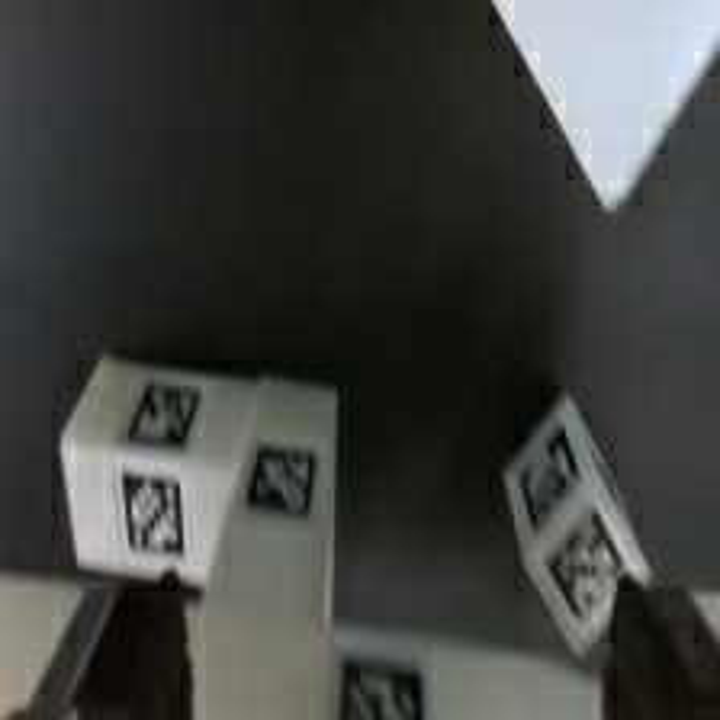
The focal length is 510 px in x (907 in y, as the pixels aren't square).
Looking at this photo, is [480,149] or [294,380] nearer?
[480,149]

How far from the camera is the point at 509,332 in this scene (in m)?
0.19

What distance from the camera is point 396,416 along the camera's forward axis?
0.652 feet

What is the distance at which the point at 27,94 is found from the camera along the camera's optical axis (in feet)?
0.57

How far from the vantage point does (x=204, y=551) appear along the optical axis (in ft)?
0.58

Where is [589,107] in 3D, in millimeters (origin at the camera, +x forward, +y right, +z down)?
(169, 74, -46)

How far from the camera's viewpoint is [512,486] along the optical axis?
196mm

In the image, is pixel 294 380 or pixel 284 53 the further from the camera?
pixel 294 380

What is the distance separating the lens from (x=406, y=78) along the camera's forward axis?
169 mm

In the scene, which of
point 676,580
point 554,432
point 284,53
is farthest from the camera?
point 676,580

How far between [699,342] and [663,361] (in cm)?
1.3

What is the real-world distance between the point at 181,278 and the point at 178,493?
4.5 cm

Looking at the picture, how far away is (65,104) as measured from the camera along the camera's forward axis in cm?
17.4

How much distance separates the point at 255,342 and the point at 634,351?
0.14m

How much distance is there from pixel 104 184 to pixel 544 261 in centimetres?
15.7

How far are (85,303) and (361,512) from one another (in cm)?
11.6

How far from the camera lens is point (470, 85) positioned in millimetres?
169

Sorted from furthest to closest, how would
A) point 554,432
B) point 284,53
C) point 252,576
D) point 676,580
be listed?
point 676,580, point 554,432, point 284,53, point 252,576

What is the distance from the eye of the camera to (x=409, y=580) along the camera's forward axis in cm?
21.7

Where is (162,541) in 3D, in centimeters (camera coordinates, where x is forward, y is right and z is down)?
(17.9, -7.1, 3.7)

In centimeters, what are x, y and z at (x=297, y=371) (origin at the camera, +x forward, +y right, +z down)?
(19.6, -2.6, 0.4)

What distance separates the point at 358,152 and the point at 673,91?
10.4 centimetres
